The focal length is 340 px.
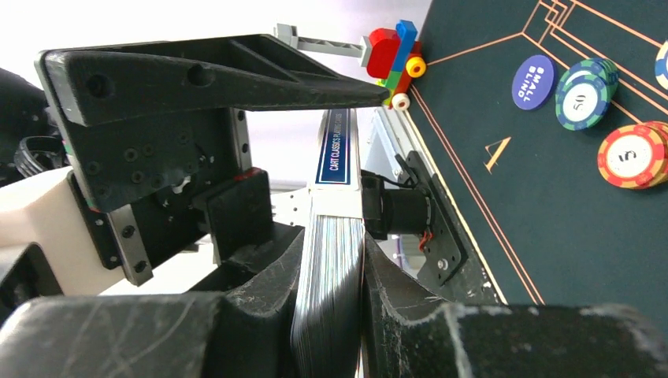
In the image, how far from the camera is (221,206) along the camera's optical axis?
0.626ft

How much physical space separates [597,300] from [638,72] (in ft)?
0.525

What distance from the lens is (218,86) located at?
5.23 inches

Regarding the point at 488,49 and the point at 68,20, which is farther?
the point at 68,20

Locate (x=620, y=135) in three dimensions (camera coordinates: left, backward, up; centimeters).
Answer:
(-18.3, -22.1, 3.8)

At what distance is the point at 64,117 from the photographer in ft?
0.383

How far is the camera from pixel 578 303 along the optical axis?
259mm

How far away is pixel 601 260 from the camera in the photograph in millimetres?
243

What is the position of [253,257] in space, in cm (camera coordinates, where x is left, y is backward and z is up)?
(5.1, -20.0, -3.7)

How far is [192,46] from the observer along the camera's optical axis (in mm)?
146

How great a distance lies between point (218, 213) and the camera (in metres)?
0.189

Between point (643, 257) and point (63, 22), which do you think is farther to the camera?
point (63, 22)

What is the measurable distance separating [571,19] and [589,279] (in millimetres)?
206

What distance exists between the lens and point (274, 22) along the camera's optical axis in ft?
1.797

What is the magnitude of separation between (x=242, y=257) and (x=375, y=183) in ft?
0.828

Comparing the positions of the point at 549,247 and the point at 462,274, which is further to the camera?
the point at 462,274

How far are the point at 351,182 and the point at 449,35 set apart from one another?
1.346ft
